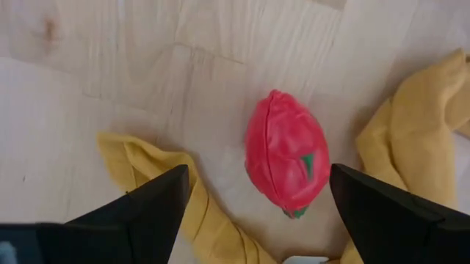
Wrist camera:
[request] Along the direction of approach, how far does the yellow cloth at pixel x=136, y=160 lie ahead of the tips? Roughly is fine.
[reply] 4cm.
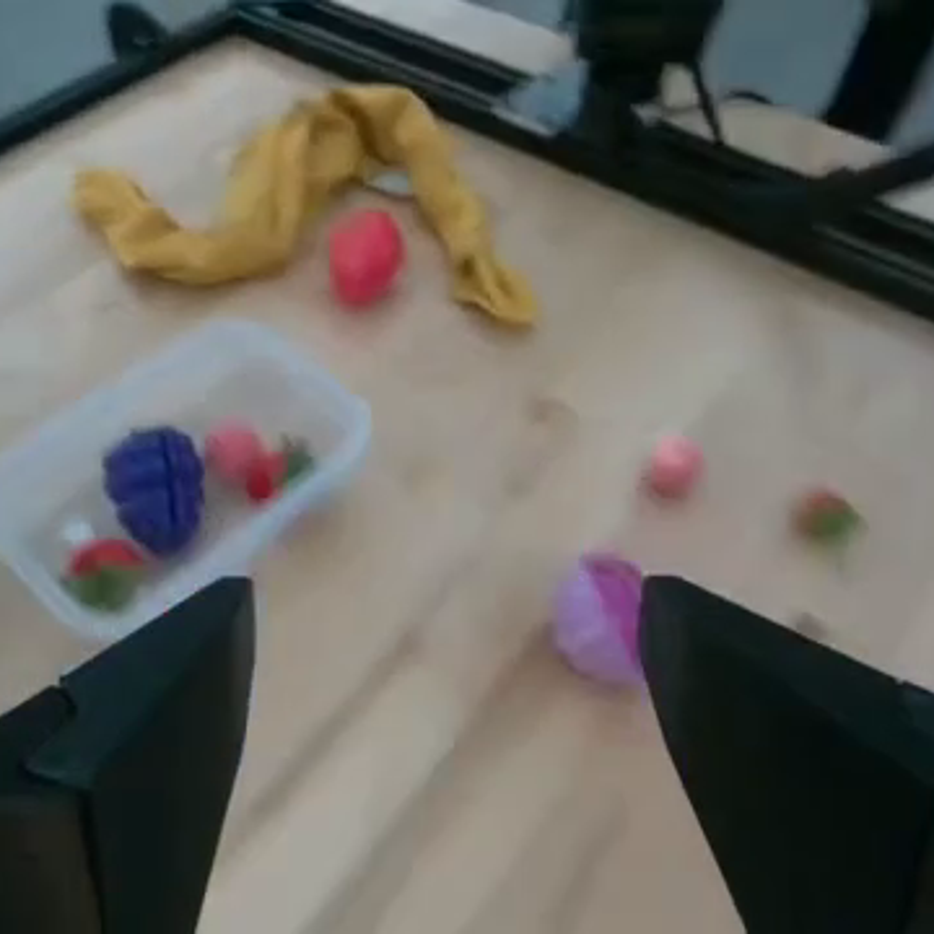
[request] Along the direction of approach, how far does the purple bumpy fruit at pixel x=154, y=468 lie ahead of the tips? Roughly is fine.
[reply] 28cm.
